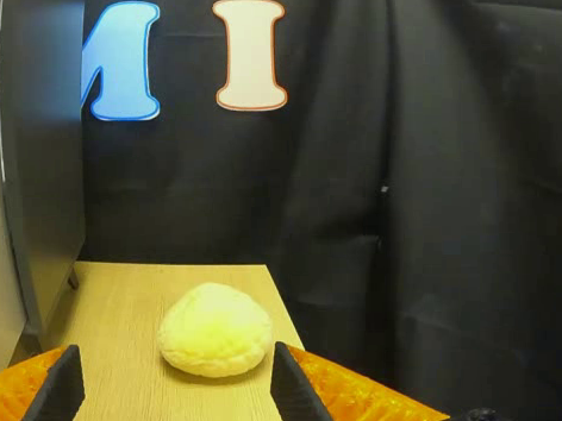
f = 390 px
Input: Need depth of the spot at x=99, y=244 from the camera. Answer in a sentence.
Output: From the viewpoint of this photo, the spot at x=99, y=244 is 0.742 m away.
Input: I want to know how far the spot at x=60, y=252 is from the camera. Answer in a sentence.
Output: Relative to the camera, the spot at x=60, y=252 sits at a depth of 0.461 m.
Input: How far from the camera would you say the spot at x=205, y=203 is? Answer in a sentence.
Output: The camera sees the spot at x=205, y=203 at a depth of 0.805 m.
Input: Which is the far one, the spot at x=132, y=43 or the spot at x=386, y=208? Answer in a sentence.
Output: Comparing how far the spot at x=132, y=43 and the spot at x=386, y=208 are from the camera, the farther is the spot at x=386, y=208.
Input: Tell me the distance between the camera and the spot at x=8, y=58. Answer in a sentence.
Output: The estimated depth of the spot at x=8, y=58 from the camera is 0.250 m.
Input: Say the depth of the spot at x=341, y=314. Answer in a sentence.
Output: The spot at x=341, y=314 sits 0.966 m from the camera.
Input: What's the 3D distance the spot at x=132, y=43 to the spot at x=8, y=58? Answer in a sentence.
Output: From the spot at x=132, y=43 to the spot at x=8, y=58 it is 0.449 m.
